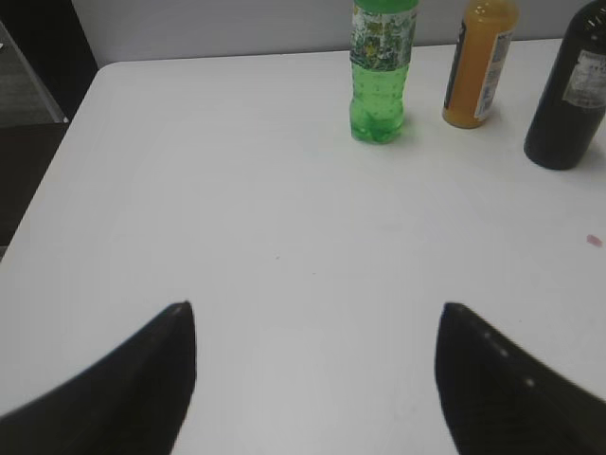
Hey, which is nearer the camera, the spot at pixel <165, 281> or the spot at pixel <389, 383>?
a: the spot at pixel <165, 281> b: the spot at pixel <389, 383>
b: the spot at pixel <389, 383>
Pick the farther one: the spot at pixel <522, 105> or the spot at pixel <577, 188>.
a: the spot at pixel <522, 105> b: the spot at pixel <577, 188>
a: the spot at pixel <522, 105>
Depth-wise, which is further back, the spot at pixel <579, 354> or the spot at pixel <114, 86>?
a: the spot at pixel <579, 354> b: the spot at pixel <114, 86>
b: the spot at pixel <114, 86>
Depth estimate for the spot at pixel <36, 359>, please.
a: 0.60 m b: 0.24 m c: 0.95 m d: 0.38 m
d: 0.38 m
